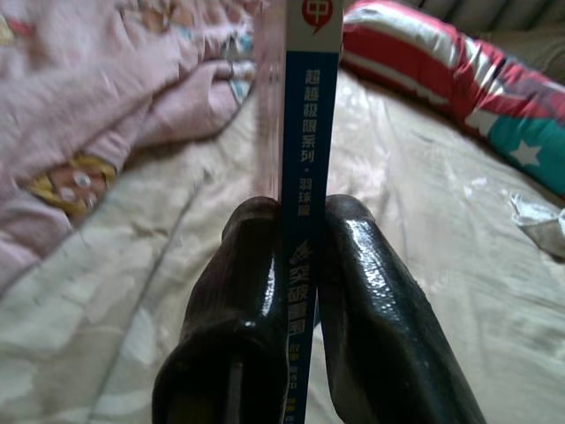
Does the camera see pixel (301, 190) at a greater distance than pixel (80, 150)? Format: JSON
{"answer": false}
Determine whether pixel (146, 276) is positioned at a distance of less than 20 cm from the camera. Format: JSON
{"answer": false}
How much distance lies between pixel (80, 150) and pixel (531, 256), point to point (centimeters)? Format: JSON
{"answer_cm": 66.6}
Please compute the straight-line distance between pixel (33, 132) and pixel (146, 276). Give it in centimeters. Format: JSON
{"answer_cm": 15.3}
What's the distance from my viewpoint to pixel (412, 54) (centimeters)? Format: JSON
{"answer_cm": 90.7}
need distance pixel (548, 272) to pixel (301, 190)
Give it in centimeters. Format: JSON
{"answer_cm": 65.4}
